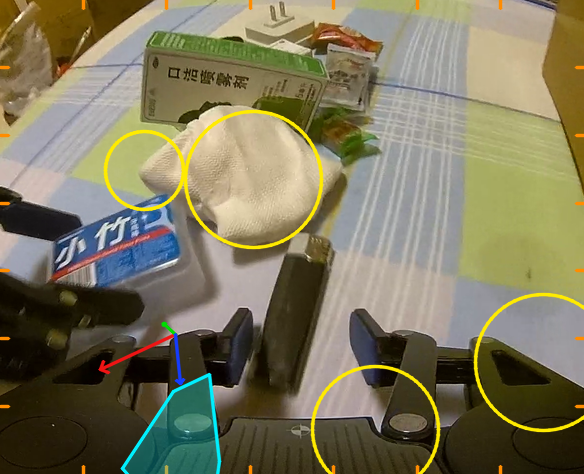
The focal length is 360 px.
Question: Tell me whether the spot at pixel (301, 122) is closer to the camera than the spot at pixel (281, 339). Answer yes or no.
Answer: no

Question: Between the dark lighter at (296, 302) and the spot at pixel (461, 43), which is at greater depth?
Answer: spot at pixel (461, 43)

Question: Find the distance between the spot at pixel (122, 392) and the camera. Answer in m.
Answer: 0.066

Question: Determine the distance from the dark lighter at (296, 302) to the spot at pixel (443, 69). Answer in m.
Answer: 0.261

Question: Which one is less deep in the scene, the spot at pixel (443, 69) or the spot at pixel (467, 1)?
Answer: spot at pixel (443, 69)

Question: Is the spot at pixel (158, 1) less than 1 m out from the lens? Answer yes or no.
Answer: yes

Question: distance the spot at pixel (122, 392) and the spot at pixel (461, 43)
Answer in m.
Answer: 0.414

